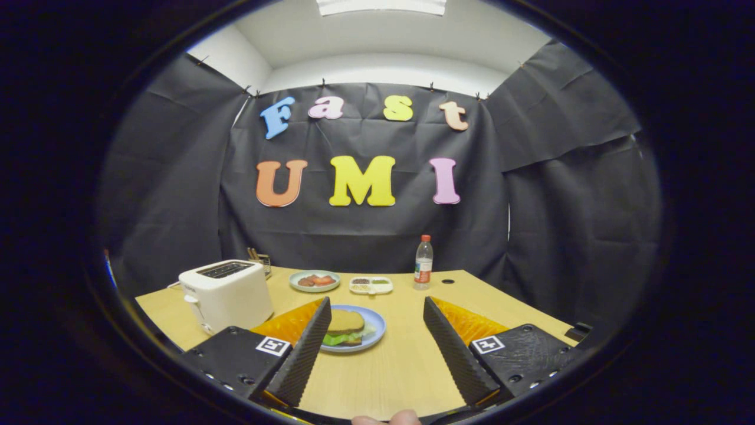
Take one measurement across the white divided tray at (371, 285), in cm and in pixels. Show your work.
Real span ~ 16.5 cm
Edges: (348, 285), (393, 285)
Span in pixels = 393 - 348 = 45 px
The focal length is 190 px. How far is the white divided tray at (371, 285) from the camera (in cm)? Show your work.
Distance = focal length * real span / span in pixels = 190 * 16.5 / 45 = 69.7 cm
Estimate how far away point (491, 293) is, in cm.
53.0
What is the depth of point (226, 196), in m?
0.84
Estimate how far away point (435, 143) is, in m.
1.06
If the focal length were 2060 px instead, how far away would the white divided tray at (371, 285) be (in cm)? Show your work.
Distance = focal length * real span / span in pixels = 2060 * 16.5 / 45 = 755.3 cm
